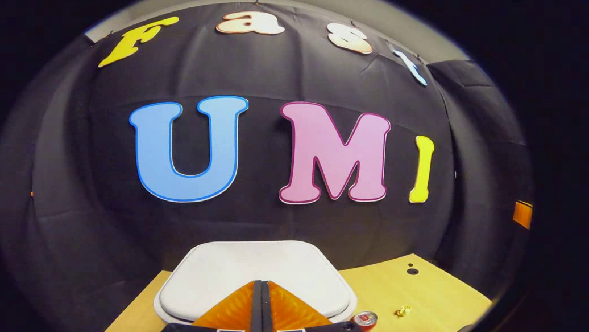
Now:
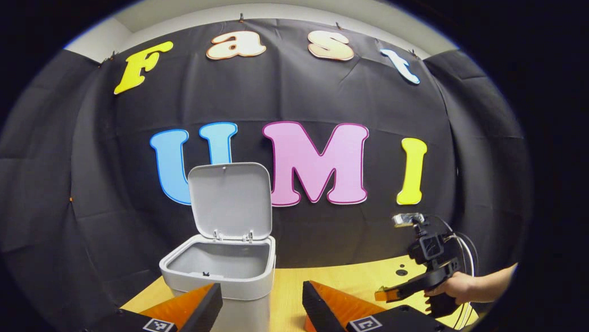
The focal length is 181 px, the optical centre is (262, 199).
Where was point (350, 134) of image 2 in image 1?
[374, 125]
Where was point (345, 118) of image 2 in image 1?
[367, 108]
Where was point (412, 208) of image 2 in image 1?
[419, 207]
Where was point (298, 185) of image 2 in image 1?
[319, 178]
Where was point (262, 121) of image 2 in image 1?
[279, 99]
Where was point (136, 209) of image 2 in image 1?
[106, 208]
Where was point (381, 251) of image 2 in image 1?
[390, 251]
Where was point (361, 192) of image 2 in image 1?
[381, 188]
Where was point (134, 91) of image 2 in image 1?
[122, 62]
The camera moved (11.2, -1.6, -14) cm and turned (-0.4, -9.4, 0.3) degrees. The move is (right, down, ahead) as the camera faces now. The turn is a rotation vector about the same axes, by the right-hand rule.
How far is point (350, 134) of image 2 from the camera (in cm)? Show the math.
Match in image 1: (374, 125)
Lens distortion: too large to triangulate
Depth by eye ≈ 51.6 cm
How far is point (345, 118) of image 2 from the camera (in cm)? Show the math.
Match in image 1: (367, 108)
Lens distortion: too large to triangulate
Depth by eye ≈ 50.5 cm
